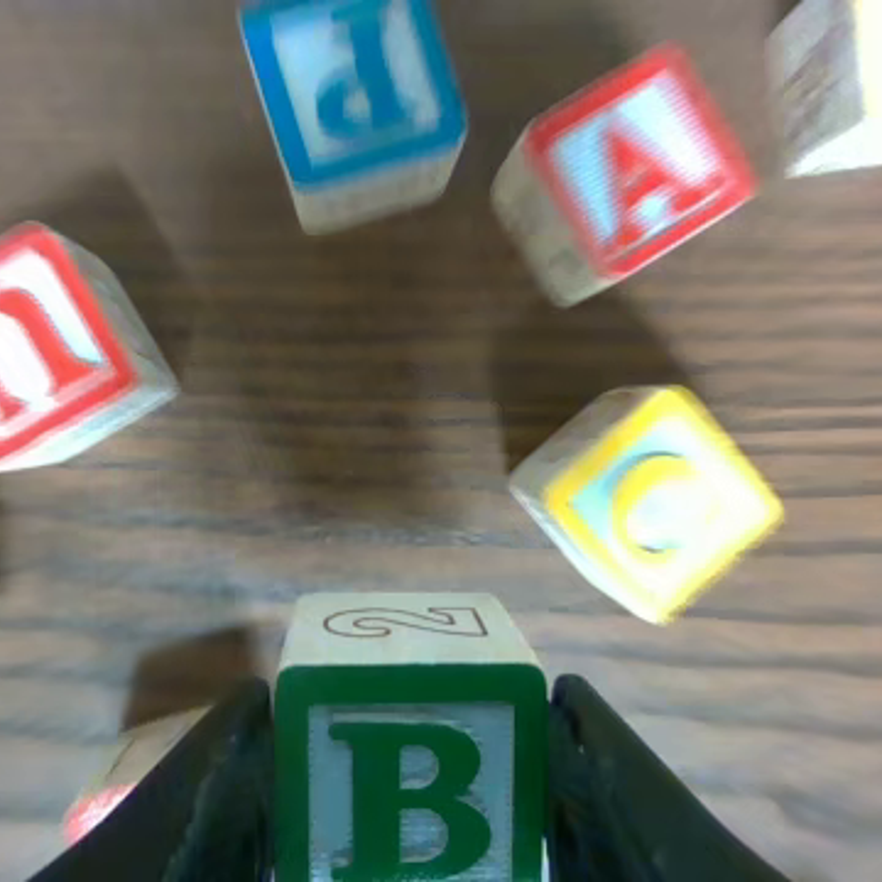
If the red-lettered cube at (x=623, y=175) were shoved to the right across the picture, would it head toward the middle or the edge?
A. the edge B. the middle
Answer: A
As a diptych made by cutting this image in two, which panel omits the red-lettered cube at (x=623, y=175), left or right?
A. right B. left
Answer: B
